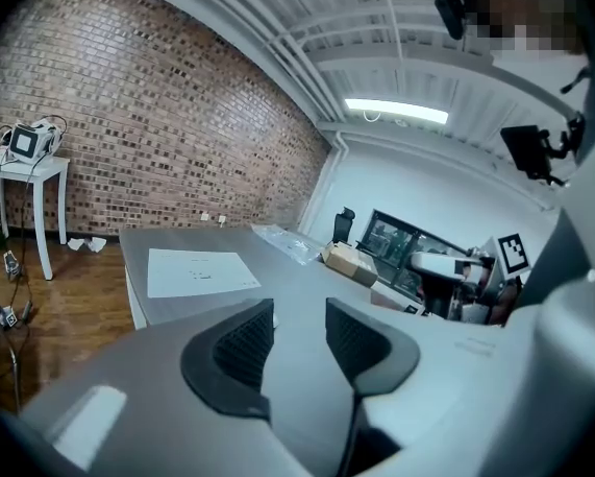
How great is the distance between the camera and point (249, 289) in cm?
46.1

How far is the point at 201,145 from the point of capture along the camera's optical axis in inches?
54.65

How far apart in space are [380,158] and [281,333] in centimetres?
357.1

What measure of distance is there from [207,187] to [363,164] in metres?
2.952

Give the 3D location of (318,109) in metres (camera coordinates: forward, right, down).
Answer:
(2.274, 0.367, -2.304)

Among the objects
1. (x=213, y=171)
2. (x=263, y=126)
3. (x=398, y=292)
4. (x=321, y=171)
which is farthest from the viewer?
(x=321, y=171)

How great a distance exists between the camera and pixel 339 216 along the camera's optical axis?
2558mm

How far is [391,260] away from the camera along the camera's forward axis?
9.607 ft

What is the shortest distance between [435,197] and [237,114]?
3.564m

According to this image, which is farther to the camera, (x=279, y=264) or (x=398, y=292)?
(x=398, y=292)

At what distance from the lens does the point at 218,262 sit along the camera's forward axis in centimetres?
51.7

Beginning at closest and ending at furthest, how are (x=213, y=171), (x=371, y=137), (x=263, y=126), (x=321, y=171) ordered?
(x=213, y=171) < (x=263, y=126) < (x=371, y=137) < (x=321, y=171)

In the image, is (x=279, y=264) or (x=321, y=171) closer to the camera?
(x=279, y=264)

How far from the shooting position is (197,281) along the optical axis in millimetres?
392

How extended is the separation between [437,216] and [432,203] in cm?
27.3

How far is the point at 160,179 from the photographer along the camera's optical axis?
123.4 centimetres

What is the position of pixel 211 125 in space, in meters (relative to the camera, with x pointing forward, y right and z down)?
(1.341, -0.951, -1.206)

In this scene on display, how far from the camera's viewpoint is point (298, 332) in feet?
1.243

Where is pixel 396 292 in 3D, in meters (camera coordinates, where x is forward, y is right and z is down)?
(2.785, 1.971, 1.117)

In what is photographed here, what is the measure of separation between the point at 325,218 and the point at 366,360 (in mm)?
3390

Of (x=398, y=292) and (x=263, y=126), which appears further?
(x=398, y=292)

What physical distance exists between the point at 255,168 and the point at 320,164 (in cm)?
174.3

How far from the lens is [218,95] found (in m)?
1.196
